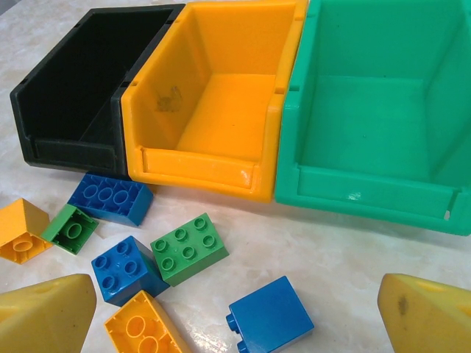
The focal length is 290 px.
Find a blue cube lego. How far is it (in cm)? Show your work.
Location: (270, 317)
Edges: (239, 334), (300, 302)
Size in pixels = √((300 - 239)² + (334 - 302)²) = 69 px
True size ≈ 3.9 cm
Depth = focal length × true size / size in pixels = 290 × 3.9 / 69 = 16.4 cm
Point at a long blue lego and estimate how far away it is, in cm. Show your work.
Location: (111, 199)
Edges: (74, 191), (149, 207)
Size in pixels = √((149 - 74)² + (207 - 191)²) = 77 px
True size ≈ 6.8 cm
Depth = focal length × true size / size in pixels = 290 × 6.8 / 77 = 25.6 cm
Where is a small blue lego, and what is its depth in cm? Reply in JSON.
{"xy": [129, 268], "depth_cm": 18.6}
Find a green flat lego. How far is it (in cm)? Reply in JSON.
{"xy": [189, 248], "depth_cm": 20.5}
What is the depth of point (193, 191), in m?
0.257
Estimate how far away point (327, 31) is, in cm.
26.3
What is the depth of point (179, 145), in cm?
28.5
